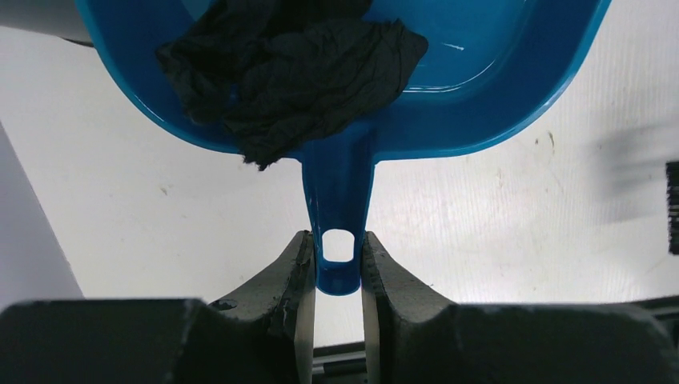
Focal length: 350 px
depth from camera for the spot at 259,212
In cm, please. 42.0 cm
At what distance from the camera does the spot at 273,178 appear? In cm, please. 40.6 cm
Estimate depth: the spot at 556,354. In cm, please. 3.1 cm
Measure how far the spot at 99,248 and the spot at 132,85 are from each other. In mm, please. 456 mm
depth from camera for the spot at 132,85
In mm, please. 83 mm
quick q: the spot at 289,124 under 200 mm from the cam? Yep
